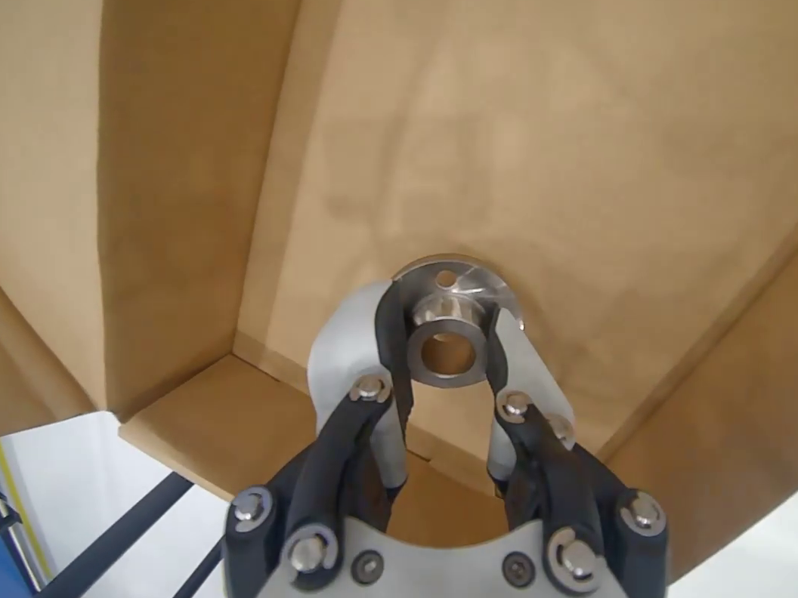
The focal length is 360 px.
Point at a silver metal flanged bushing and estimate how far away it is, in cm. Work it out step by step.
Position in the image: (450, 294)
Edges: (451, 255), (472, 383)
Apparent size = √((472 − 451)² + (383 − 255)²) = 130 px
Actual size ≈ 4.8 cm
Depth = focal length × actual size ÷ apparent size = 360 × 4.8 ÷ 130 = 13.3 cm
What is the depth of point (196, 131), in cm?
11.5
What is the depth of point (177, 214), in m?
0.123
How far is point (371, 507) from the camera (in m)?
0.085
